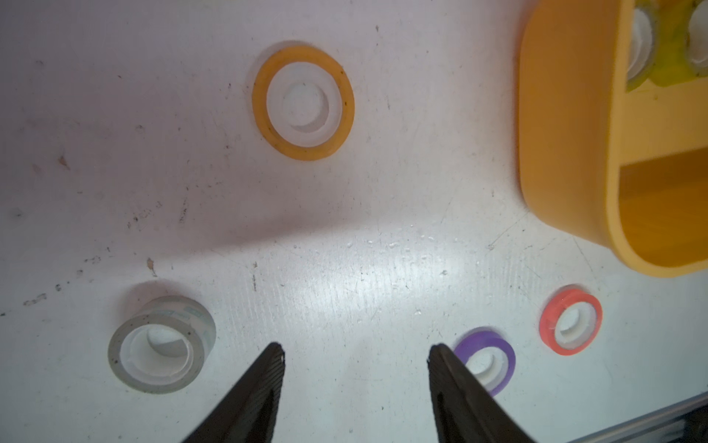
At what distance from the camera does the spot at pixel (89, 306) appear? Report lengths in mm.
about 139mm
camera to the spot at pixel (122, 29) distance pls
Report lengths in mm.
about 118mm
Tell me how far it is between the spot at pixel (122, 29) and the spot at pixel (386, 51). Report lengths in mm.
about 132mm
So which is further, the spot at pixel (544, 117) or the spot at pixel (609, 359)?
the spot at pixel (609, 359)
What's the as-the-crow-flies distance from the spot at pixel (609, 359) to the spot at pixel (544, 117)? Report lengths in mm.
about 230mm
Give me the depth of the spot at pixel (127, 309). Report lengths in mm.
about 143mm
